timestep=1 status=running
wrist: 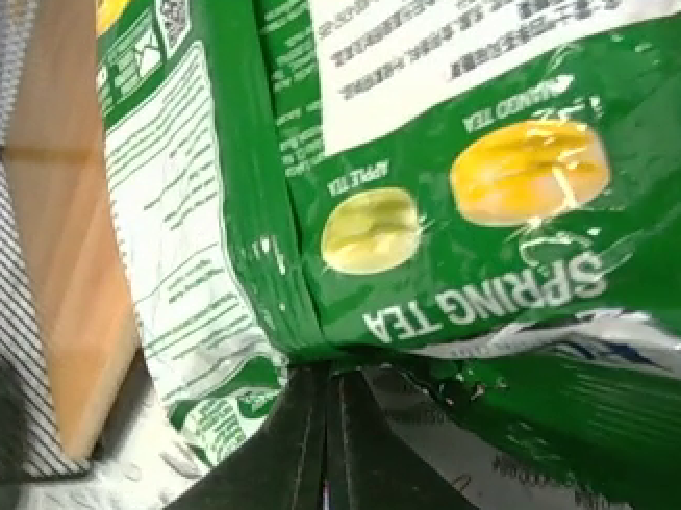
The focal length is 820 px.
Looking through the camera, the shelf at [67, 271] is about 27 centimetres away.
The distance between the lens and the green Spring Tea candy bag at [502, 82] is 9 centimetres.
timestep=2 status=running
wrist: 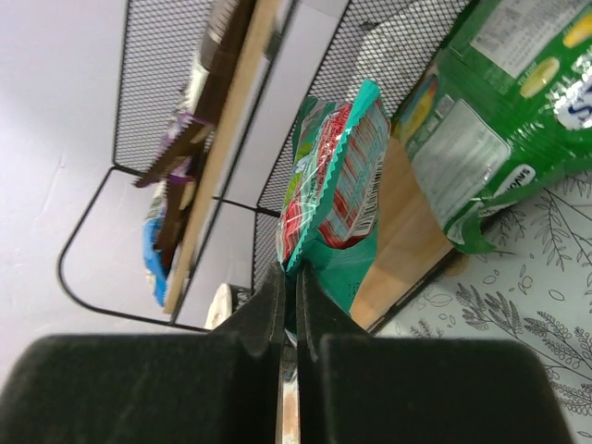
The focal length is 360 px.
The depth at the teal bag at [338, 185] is 13 centimetres.
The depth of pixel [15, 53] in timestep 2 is 41 centimetres.
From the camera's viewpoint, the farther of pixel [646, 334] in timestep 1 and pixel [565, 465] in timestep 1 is pixel [565, 465] in timestep 1.
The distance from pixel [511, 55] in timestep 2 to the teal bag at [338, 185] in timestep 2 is 13 centimetres.
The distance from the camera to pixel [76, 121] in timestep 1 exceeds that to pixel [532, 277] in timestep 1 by 18 centimetres.
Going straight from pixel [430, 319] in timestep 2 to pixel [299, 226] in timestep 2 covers 16 centimetres.
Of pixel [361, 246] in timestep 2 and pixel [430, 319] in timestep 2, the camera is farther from pixel [430, 319] in timestep 2.
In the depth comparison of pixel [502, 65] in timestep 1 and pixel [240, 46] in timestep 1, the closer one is pixel [502, 65] in timestep 1.
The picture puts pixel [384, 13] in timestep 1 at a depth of 10 centimetres.
